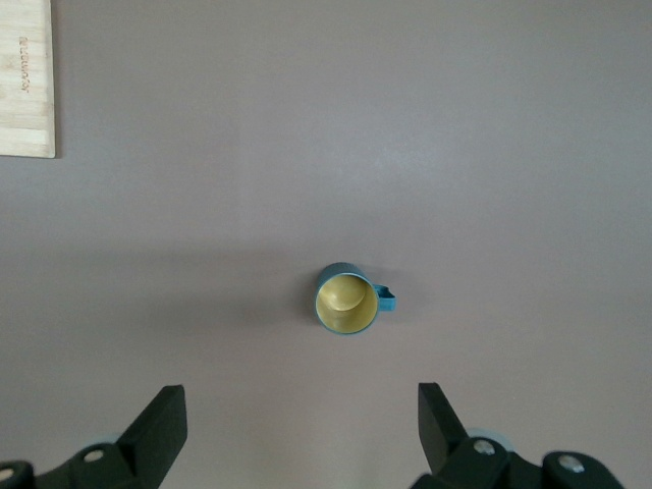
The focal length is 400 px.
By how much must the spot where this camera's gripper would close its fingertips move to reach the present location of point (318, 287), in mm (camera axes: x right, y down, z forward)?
(-3, -3, 374)

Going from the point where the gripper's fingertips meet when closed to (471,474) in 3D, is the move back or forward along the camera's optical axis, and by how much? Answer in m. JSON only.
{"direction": "back", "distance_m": 0.070}

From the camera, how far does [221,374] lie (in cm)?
60.6

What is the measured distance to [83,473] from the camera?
97mm

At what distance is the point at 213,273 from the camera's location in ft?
1.923

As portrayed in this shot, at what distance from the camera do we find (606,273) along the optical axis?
0.600 meters

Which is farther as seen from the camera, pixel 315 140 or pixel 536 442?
pixel 536 442

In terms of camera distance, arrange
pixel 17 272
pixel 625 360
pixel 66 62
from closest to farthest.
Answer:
pixel 66 62 < pixel 17 272 < pixel 625 360

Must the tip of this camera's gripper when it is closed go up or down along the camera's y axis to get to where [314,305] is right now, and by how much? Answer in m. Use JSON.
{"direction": "down", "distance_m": 0.029}

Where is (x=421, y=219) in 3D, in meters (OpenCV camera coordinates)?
(0.137, -0.039, 0.583)

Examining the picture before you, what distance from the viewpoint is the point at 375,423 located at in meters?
0.623

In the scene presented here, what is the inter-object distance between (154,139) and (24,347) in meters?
0.375

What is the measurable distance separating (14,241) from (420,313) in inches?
24.02

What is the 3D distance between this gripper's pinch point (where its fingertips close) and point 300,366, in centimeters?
46.3

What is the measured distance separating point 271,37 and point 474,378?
59.1 cm

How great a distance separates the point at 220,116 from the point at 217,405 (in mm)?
437

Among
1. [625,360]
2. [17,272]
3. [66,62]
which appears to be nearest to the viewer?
[66,62]

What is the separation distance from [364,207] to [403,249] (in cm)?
8.6

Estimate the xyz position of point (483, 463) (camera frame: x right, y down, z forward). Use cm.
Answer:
(3.8, 5.4, 9.7)

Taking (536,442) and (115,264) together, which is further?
(536,442)

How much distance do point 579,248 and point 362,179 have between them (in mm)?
347

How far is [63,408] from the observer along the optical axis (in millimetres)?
607

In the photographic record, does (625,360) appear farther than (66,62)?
Yes

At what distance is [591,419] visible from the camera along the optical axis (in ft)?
2.069

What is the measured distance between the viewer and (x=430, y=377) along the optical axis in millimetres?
615

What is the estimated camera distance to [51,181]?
1.846ft

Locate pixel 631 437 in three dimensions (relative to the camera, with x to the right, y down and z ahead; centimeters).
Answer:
(49.2, 31.2, 63.6)
